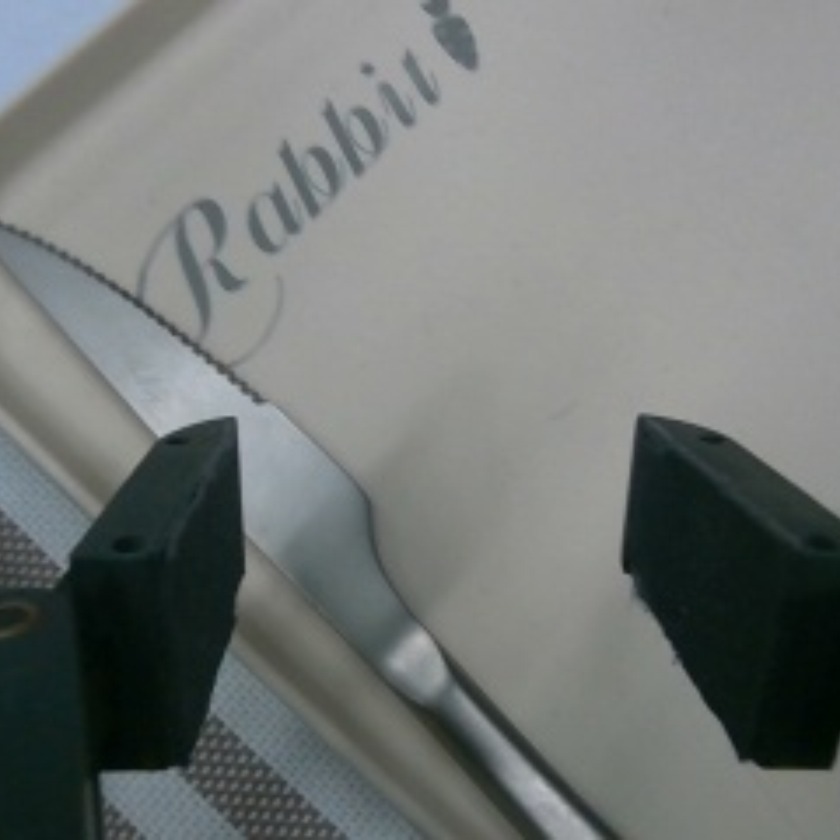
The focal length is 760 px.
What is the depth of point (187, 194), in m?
0.158
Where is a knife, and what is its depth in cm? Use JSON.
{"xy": [180, 390], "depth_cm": 14.6}
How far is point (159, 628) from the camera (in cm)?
7.0
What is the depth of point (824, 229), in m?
0.162
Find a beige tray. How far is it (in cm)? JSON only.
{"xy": [736, 218], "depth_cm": 16.2}
